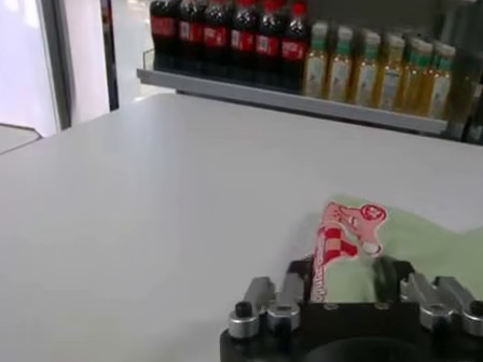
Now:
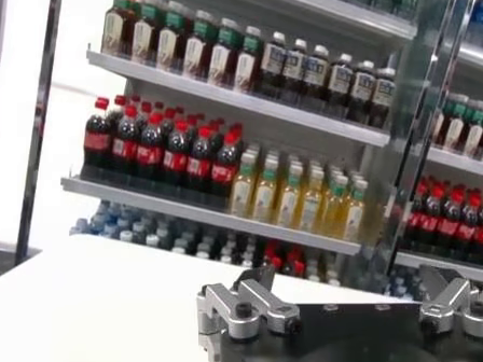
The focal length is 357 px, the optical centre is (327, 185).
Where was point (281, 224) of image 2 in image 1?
[360, 103]
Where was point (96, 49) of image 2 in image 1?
out of view
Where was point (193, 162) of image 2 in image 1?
[262, 40]
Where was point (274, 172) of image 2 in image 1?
[348, 45]
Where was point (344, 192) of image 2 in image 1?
[428, 62]
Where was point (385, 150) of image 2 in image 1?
[477, 6]
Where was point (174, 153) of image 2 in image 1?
[240, 32]
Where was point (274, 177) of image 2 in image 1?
[349, 50]
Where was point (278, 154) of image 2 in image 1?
[352, 24]
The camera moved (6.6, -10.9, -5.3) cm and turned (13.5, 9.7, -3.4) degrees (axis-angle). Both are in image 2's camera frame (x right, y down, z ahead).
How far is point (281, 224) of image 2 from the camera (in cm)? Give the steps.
In image 1: (360, 103)
Lens distortion: small
Without the rotation = (360, 103) rotated by (-13.5, -9.7, 3.4) degrees = (301, 189)
Shift in y = 189 - 224 = -35 px
Pixels from centre = 189 - 185 = 4 px
Depth = (focal length * move down - pixels from centre * move ahead) / shift = (357 * (-10.9) - 4 * (-5.3)) / (-35) = (-3891.3 - (-21.2)) / (-35) = -3870.1 / (-35) = 110.6 cm
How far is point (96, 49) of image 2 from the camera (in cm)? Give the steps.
In image 1: out of view, so can't triangulate
Depth by eye ~ 100.4 cm
